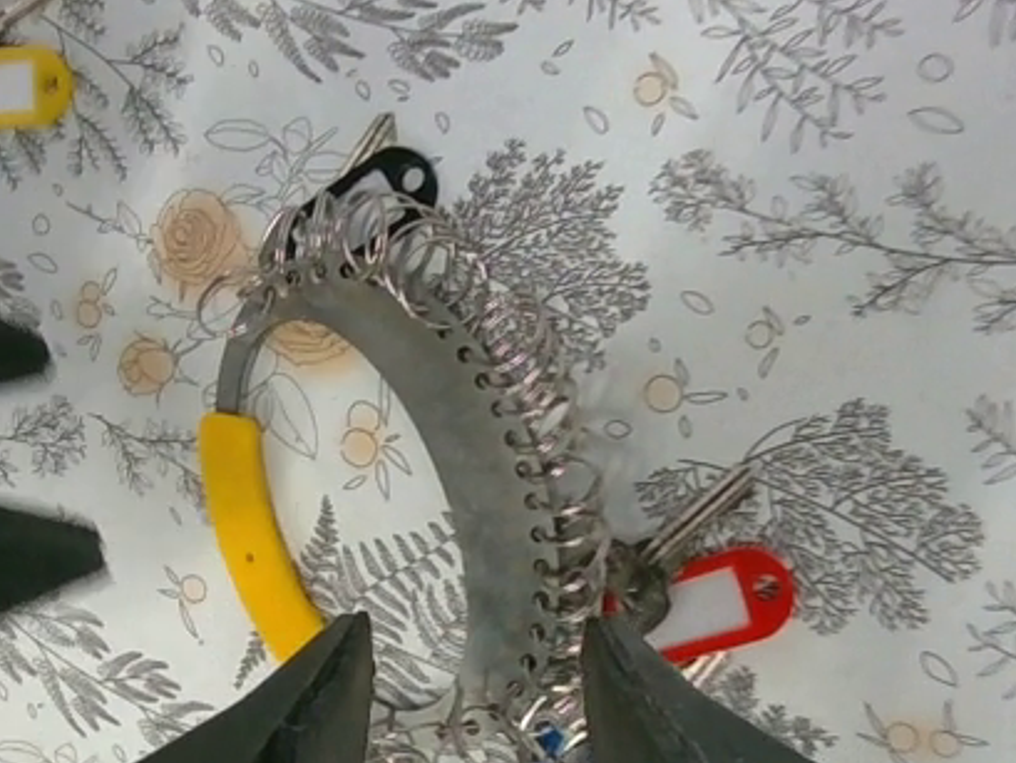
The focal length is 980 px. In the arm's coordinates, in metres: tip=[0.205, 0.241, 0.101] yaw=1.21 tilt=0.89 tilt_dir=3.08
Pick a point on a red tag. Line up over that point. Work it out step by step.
Red tag: pixel (731, 600)
Spot straight below the gripper: (611, 578)
Gap right in the picture ≈ 0.026 m
Gap up in the picture ≈ -0.005 m
Picture right, in the arm's axes = (cos(yaw), sin(yaw)) = (cos(1.21), sin(1.21)) = (0.353, 0.936)
Picture up, in the arm's axes = (-sin(yaw), cos(yaw)) = (-0.936, 0.353)
Move = gap right × picture right + gap up × picture up = 0.026 × (0.353, 0.936) + (-0.005) × (-0.936, 0.353) = (0.014, 0.023) m
Goal = tip + move = (0.205, 0.241) + (0.014, 0.023) = (0.219, 0.264) m
Distance to move = √(0.014² + 0.023²) = 0.027 m
Already lined up (within 0.02 m)? 0.027 ≥ 0.02, so no
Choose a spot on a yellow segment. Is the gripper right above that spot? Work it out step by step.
Yellow segment: pixel (252, 540)
Spot straight below the gripper: (611, 578)
Gap right in the picture ≈ -0.100 m
Gap up in the picture ≈ 0.007 m
Picture right, in the arm's axes = (cos(yaw), sin(yaw)) = (cos(1.21), sin(1.21)) = (0.353, 0.936)
Picture up, in the arm's axes = (-sin(yaw), cos(yaw)) = (-0.936, 0.353)
Move = gap right × picture right + gap up × picture up = -0.100 × (0.353, 0.936) + 0.007 × (-0.936, 0.353) = (-0.042, -0.091) m
Goal = tip + move = (0.205, 0.241) + (-0.042, -0.091) = (0.163, 0.150) m
Distance to move = √((-0.042)² + (-0.091)²) = 0.100 m
Lined up (within 0.02 m)? 0.100 ≥ 0.02, so no
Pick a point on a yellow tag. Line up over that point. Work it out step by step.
Yellow tag: pixel (8, 85)
Spot straight below the gripper: (611, 578)
Gap right in the picture ≈ -0.183 m
Gap up in the picture ≈ 0.143 m
Picture right, in the arm's axes = (cos(yaw), sin(yaw)) = (cos(1.21), sin(1.21)) = (0.353, 0.936)
Picture up, in the arm's axes = (-sin(yaw), cos(yaw)) = (-0.936, 0.353)
Move = gap right × picture right + gap up × picture up = -0.183 × (0.353, 0.936) + 0.143 × (-0.936, 0.353) = (-0.198, -0.121) m
Goal = tip + move = (0.205, 0.241) + (-0.198, -0.121) = (0.007, 0.120) m
Distance to move = √((-0.198)² + (-0.121)²) = 0.232 m
Already lined up (within 0.02 m)? 0.232 ≥ 0.02, so no
